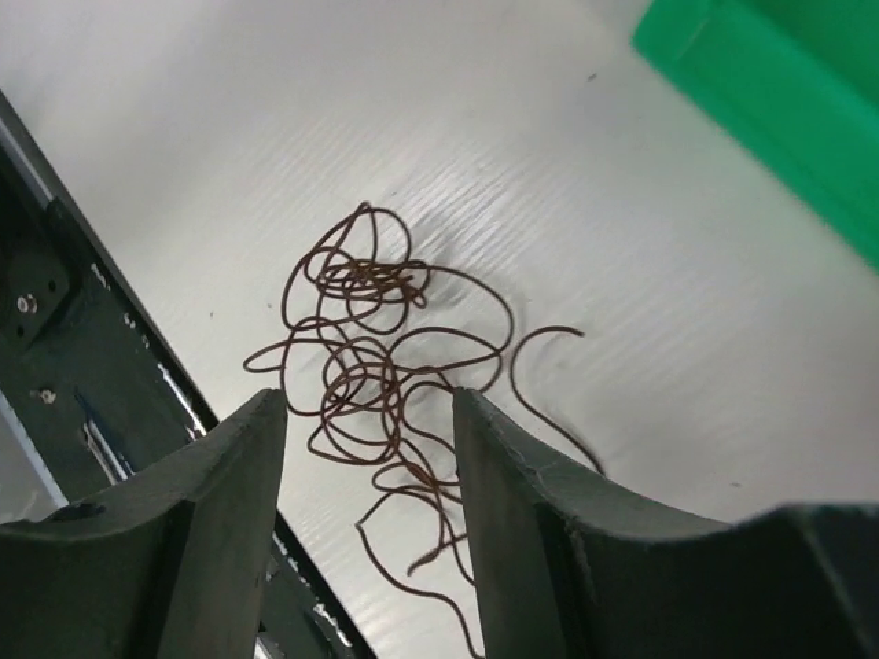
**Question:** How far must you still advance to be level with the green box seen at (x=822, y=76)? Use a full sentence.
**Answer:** In the pointing direction, the distance still to close between the jaws and the green box is 60 mm.

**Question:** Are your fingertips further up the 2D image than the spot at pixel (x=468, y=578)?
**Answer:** Yes.

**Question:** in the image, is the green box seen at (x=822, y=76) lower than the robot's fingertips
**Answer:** No.

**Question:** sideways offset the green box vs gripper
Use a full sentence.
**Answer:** The left/right displacement of the green box relative to the tool tip is 113 mm right.

